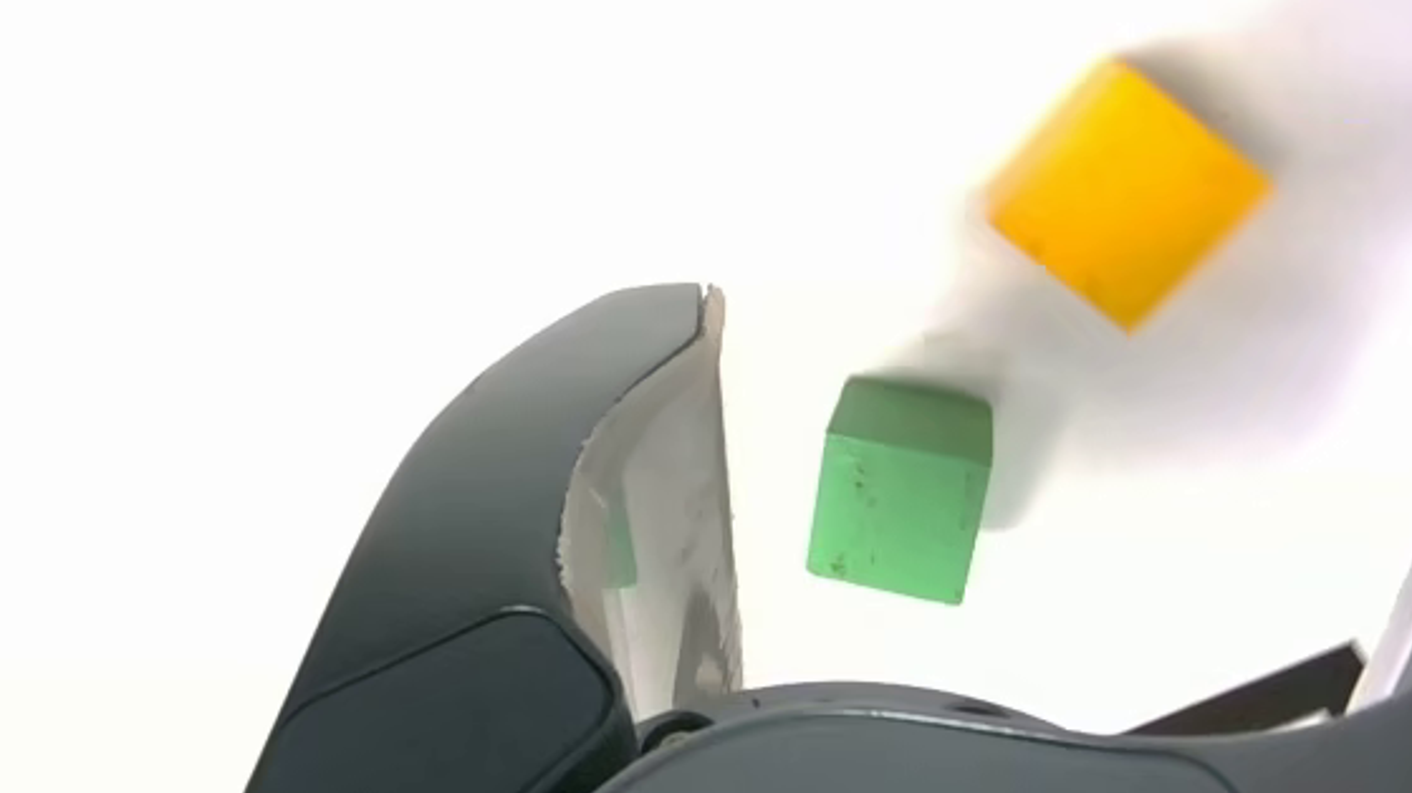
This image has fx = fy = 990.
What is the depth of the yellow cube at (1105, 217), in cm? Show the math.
True span ≈ 4.2 cm
Endpoints: (1056, 279), (1190, 112)
Span in pixels = √((1190 - 1056)² + (279 - 112)²) = 214 px
Depth = focal length · true span / span in pixels = 990 · 4.2 / 214 = 19.4 cm
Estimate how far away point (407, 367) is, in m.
0.30
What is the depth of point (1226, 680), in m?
0.27
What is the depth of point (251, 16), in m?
0.28
